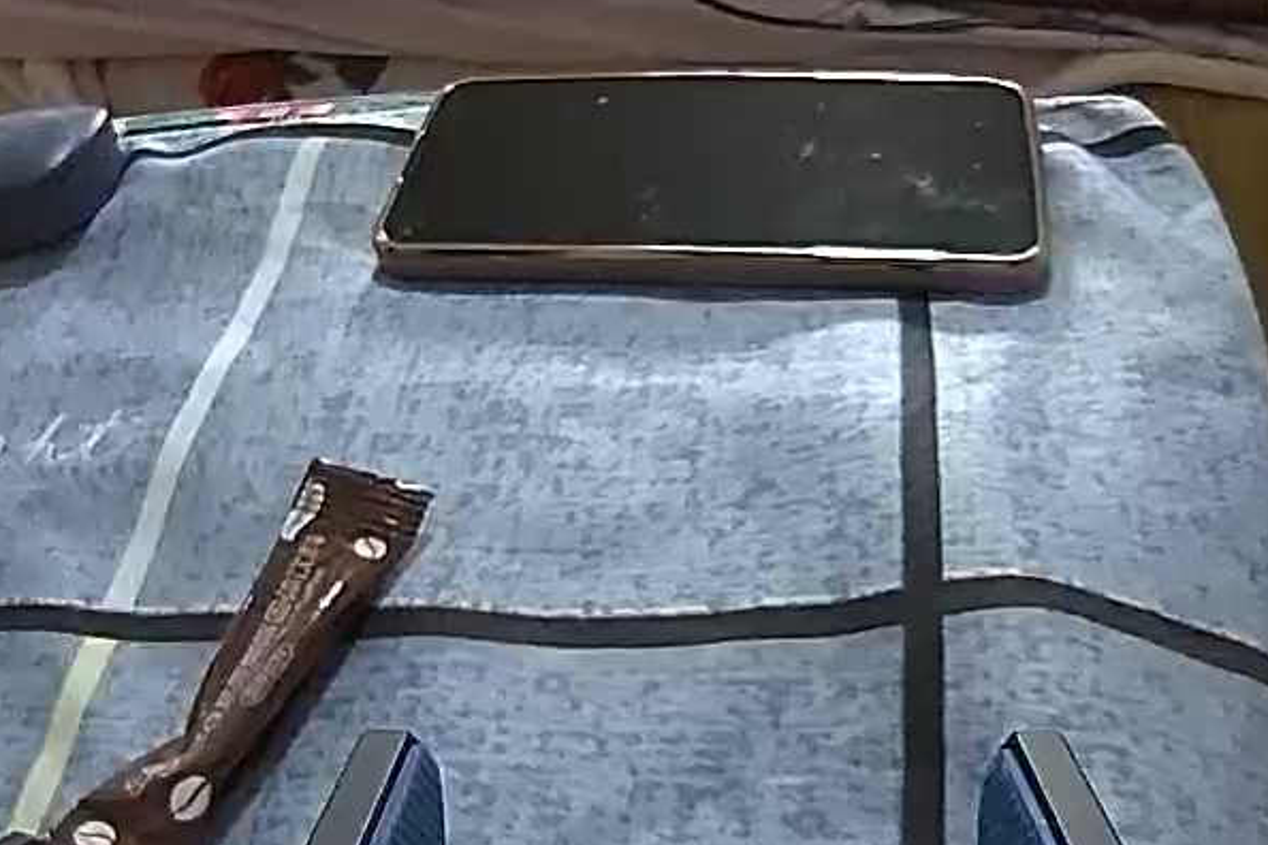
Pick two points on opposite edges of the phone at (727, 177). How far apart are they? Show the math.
True size ≈ 15.8 cm
Edge pixels: (404, 169), (1039, 186)
Size in the image = √((1039 - 404)² + (186 - 169)²) = 635 px
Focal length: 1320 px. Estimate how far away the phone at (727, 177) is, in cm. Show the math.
Depth = focal length · true size / size in the image = 1320 · 15.8 / 635 = 32.8 cm
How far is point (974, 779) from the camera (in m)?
0.189
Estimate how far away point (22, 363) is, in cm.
29.6
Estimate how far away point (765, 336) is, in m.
0.280
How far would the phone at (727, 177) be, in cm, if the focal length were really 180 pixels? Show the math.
Depth = focal length · true size / size in the image = 180 · 15.8 / 635 = 4.5 cm
